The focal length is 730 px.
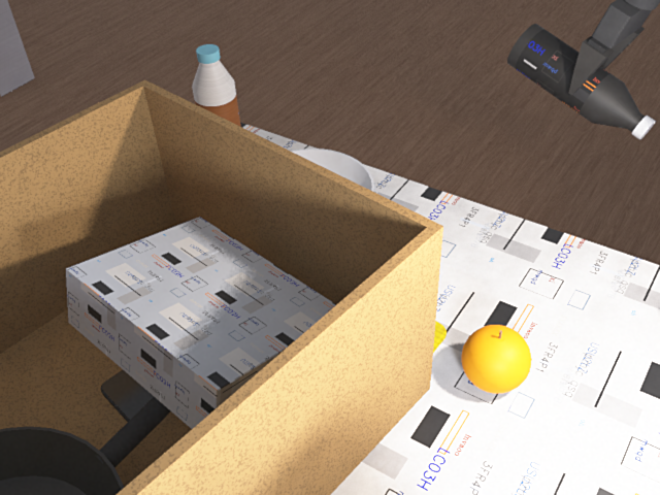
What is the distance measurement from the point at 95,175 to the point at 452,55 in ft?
7.226

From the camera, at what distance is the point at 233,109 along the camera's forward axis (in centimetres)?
100.9

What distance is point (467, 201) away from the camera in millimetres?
975

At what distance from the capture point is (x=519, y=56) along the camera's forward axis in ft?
3.286

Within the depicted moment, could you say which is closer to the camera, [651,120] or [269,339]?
[269,339]

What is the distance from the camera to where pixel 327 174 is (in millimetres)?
660

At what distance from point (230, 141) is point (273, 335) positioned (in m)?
0.223

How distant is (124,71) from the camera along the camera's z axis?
278.4cm

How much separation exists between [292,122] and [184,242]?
1.801 m

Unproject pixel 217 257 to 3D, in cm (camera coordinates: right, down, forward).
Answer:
(-11.0, 0.9, 70.4)

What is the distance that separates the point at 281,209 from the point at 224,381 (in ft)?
0.748

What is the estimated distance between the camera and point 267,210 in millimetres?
759

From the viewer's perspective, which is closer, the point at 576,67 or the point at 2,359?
the point at 2,359

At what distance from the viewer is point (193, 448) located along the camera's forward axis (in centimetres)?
45.6

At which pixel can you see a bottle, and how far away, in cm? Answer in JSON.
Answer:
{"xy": [557, 78], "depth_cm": 98.0}

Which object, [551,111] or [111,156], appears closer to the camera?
[111,156]

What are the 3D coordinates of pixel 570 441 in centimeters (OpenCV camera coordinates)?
(23.1, 18.7, 69.7)

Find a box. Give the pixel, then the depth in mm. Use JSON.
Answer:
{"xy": [190, 314], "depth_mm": 626}

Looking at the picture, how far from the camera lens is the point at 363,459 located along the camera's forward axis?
27.15 inches
